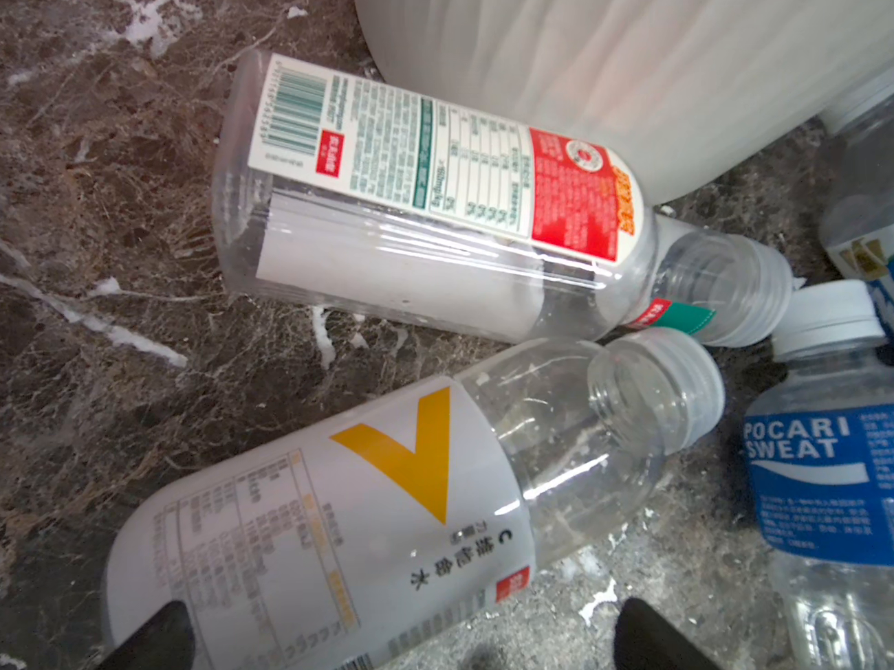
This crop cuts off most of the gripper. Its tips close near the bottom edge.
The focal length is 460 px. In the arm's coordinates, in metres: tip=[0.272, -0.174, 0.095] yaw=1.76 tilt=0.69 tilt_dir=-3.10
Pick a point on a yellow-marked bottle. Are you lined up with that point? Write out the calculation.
Yellow-marked bottle: at (346, 539)
Spot straight below the gripper: (387, 605)
Offset right in the image ≈ -0.010 m
Offset up in the image ≈ 0.014 m
Image right, in the arm's axes = (cos(yaw), sin(yaw)) = (cos(1.76), sin(1.76)) = (-0.188, 0.982)
Image up, in the arm's axes = (-sin(yaw), cos(yaw)) = (-0.982, -0.188)
Move = offset right · image right + offset up · image up = -0.010 · (-0.188, 0.982) + 0.014 · (-0.982, -0.188) = (-0.012, -0.012) m
Target = tip + move = (0.272, -0.174) + (-0.012, -0.012) = (0.260, -0.186) m
Length of the move = √((-0.012)² + (-0.012)²) = 0.017 m
Lined up (within 0.02 m)? 0.017 < 0.02, so yes
